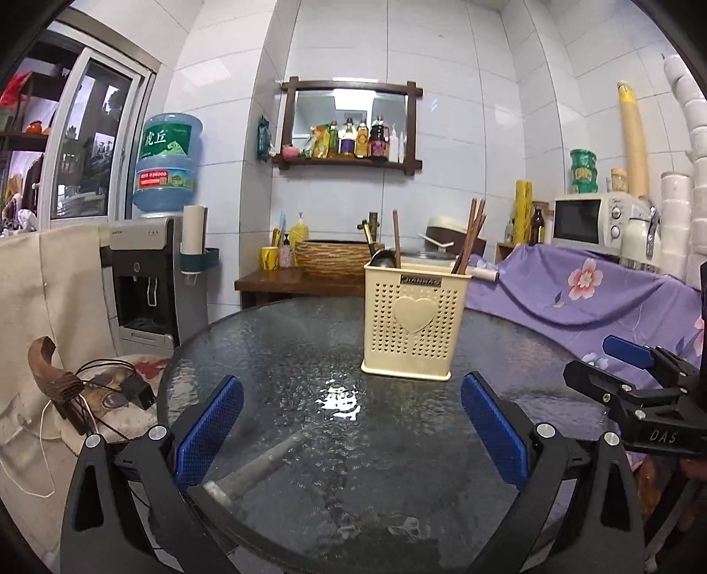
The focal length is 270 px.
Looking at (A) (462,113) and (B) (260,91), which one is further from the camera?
(A) (462,113)

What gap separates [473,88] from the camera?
3.846 ft

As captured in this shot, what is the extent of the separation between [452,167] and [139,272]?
1566 mm

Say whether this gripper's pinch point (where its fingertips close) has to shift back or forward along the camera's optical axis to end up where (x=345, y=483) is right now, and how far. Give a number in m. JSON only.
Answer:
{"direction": "forward", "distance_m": 0.065}

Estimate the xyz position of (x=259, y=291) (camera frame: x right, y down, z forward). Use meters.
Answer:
(-0.357, -0.023, 0.994)

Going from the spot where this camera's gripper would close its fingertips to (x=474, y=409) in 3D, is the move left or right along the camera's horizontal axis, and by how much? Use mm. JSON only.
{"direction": "right", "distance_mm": 50}

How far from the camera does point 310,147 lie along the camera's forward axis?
47.47 inches

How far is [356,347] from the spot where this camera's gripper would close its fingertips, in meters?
0.353

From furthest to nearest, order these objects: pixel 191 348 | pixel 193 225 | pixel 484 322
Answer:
pixel 193 225 → pixel 484 322 → pixel 191 348

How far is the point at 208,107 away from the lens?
2.785ft

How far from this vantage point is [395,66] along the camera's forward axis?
1.148m

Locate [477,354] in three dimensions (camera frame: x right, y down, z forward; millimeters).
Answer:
(232, 107, 459)

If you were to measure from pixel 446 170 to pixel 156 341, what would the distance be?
1.598 meters

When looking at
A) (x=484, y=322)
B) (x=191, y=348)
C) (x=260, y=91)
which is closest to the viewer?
(x=191, y=348)

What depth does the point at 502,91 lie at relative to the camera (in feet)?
3.811

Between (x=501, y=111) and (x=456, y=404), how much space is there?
1.757 metres

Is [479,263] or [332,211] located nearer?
[479,263]

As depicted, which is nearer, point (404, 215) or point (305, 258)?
point (305, 258)

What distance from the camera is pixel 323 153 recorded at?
1.213 meters

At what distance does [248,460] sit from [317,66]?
1774mm

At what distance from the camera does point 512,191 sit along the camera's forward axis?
1.337m

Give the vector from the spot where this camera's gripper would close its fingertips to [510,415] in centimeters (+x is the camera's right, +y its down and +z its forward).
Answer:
(5.4, 0.6, -5.5)

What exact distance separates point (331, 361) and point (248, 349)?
0.489 ft

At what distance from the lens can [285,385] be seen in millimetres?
345

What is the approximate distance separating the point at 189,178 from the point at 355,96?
0.998 meters

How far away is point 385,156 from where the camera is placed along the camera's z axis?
47.27 inches

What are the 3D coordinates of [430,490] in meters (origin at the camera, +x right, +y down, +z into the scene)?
(0.067, 0.167, 0.184)
